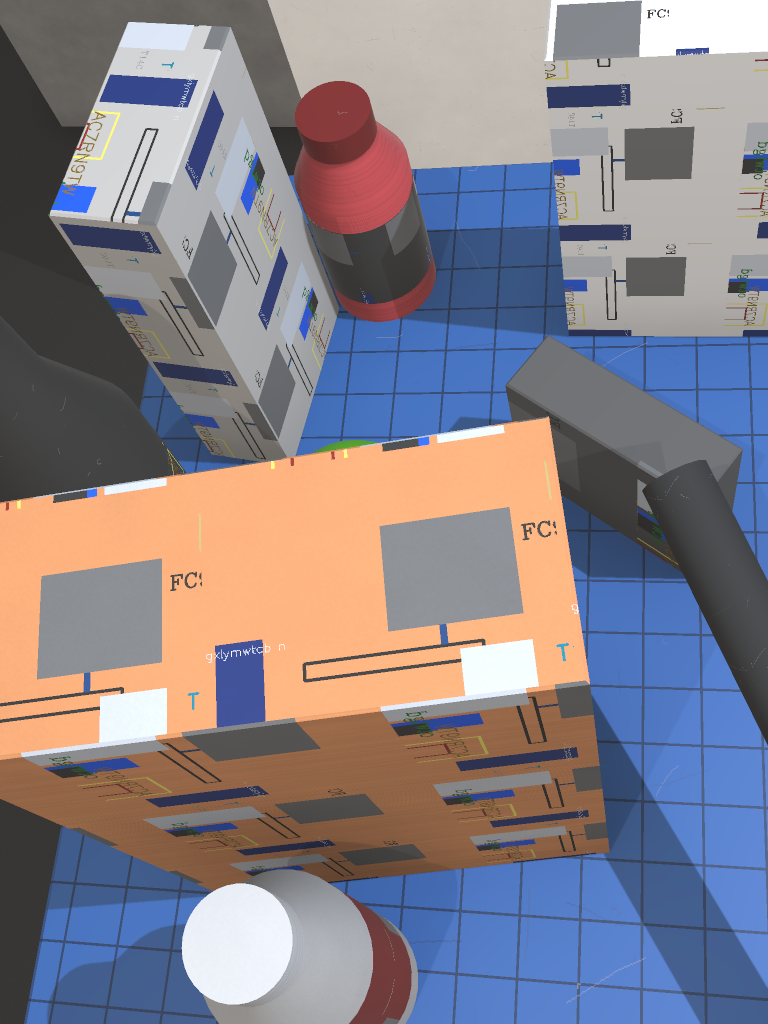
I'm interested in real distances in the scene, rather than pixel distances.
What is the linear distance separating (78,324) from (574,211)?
3.491 ft

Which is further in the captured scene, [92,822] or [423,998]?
[423,998]

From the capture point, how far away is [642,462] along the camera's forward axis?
0.44 metres

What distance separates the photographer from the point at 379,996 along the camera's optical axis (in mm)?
385

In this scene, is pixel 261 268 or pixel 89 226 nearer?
pixel 89 226

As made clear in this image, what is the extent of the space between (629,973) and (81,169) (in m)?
0.33

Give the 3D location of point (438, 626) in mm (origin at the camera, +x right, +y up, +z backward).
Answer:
(12, -25, -269)

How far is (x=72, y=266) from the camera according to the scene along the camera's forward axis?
1.47 metres

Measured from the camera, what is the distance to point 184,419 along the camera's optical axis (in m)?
0.56

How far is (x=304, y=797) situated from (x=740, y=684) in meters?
0.13

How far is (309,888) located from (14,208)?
1.34 metres

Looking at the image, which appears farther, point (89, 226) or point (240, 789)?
point (89, 226)

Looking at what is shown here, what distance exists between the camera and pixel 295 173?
0.51 meters

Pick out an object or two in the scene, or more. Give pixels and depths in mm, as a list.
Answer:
- bottle (297, 955): 326 mm

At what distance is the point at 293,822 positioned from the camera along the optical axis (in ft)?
1.19

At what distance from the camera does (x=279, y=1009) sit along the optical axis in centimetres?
33.7

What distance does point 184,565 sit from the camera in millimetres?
286

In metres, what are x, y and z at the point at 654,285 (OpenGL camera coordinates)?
(0.110, 0.092, -0.503)
